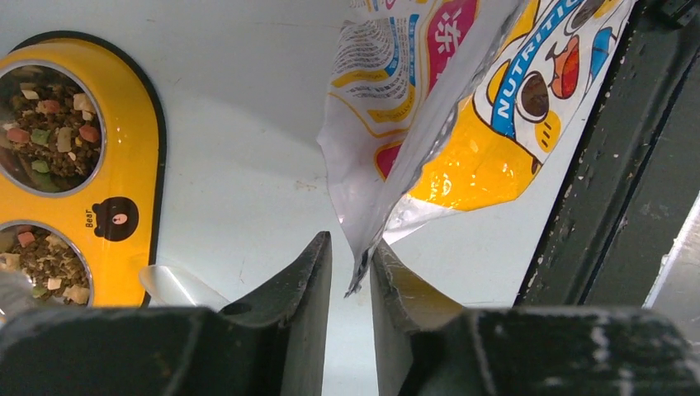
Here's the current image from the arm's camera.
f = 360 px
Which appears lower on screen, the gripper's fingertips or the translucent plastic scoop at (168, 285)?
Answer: the translucent plastic scoop at (168, 285)
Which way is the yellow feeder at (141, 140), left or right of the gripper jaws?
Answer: left
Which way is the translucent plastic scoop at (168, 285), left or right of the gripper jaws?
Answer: left
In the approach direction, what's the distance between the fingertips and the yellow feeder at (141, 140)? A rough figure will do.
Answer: roughly 21 centimetres
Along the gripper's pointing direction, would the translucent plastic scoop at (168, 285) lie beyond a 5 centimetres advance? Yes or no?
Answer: yes
